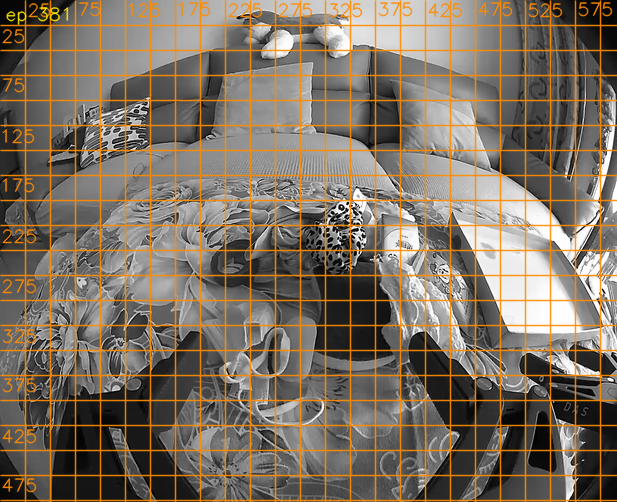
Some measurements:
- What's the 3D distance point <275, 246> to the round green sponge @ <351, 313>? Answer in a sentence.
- The straight-line distance between point <275, 246> and the round green sponge @ <351, 313> is 10.4 cm.
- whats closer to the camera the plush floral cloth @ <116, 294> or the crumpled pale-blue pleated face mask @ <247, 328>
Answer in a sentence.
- For the plush floral cloth @ <116, 294> versus the crumpled pale-blue pleated face mask @ <247, 328>, closer to the camera is the crumpled pale-blue pleated face mask.
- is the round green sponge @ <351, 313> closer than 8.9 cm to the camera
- no
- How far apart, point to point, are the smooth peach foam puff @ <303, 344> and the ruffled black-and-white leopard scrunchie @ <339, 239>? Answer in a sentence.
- In the real scene, the smooth peach foam puff @ <303, 344> and the ruffled black-and-white leopard scrunchie @ <339, 239> are separated by 8.8 cm, point to point.
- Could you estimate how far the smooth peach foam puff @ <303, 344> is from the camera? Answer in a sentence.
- The smooth peach foam puff @ <303, 344> appears at a camera distance of 14.7 cm.
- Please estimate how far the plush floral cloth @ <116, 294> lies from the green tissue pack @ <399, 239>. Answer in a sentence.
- Between the plush floral cloth @ <116, 294> and the green tissue pack @ <399, 239>, the distance is 31.9 cm.
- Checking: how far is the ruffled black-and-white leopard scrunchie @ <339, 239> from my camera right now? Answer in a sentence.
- The estimated depth of the ruffled black-and-white leopard scrunchie @ <339, 239> from the camera is 18.9 cm.
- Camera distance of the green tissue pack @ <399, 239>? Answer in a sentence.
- The distance between the lens and the green tissue pack @ <399, 239> is 22.6 cm.
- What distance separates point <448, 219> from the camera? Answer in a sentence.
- The depth at point <448, 219> is 35.4 cm.
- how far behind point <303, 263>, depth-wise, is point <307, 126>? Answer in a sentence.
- The additional distance from the camera to point <307, 126>, beyond point <303, 263>, is 50.1 cm.
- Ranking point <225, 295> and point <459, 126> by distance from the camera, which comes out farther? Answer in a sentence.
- Of point <225, 295> and point <459, 126>, the one sitting further away is point <459, 126>.
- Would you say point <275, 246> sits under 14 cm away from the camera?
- no
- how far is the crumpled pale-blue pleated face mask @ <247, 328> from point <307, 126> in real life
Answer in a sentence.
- The real-world distance between point <307, 126> and the crumpled pale-blue pleated face mask @ <247, 328> is approximately 80.2 cm.
